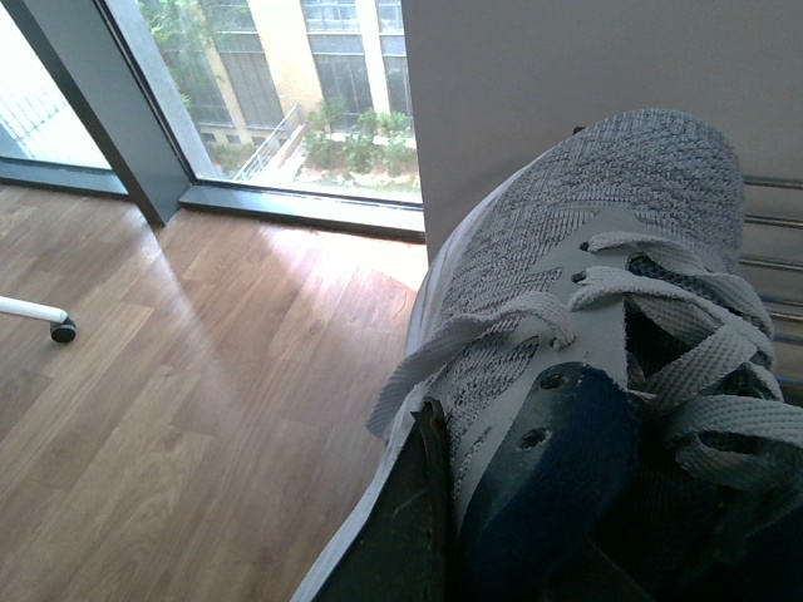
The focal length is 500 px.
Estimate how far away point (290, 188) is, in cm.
146.8
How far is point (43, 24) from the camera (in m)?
1.06
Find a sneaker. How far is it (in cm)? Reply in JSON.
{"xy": [590, 348], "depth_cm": 8.4}
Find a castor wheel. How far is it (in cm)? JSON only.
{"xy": [63, 332], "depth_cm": 116.0}
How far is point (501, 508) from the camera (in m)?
0.07
